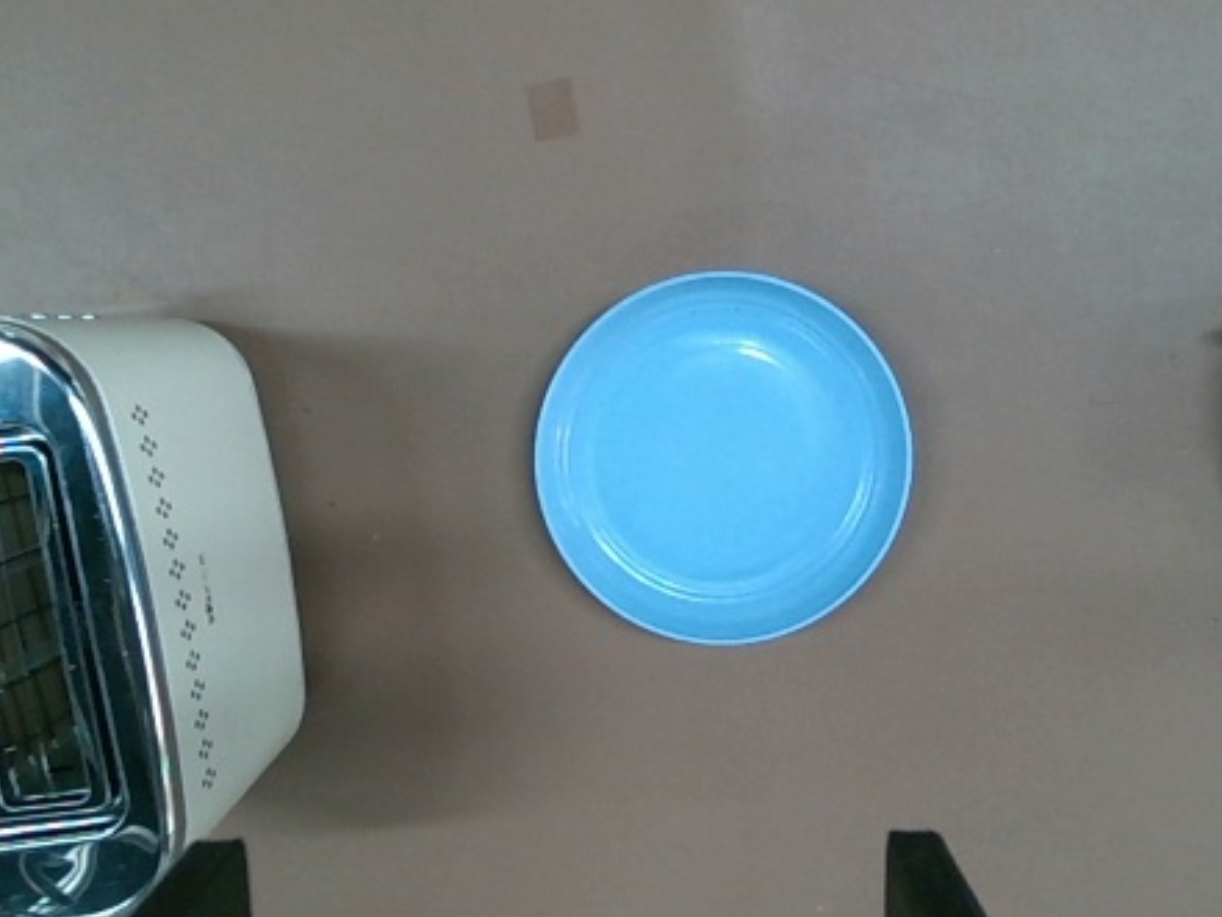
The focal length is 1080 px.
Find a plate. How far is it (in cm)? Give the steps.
Position in the image: (724, 428)
Edge pixels: (536, 458), (910, 458)
Span in the image = 910 - 536 = 374 px
Real span: about 19.9 cm
Distance = focal length * real span / span in the image = 1080 * 19.9 / 374 = 57.5 cm
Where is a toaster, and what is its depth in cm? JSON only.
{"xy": [20, 594], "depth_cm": 43.7}
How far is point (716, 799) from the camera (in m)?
0.614
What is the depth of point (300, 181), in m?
0.571
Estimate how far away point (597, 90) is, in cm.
56.5
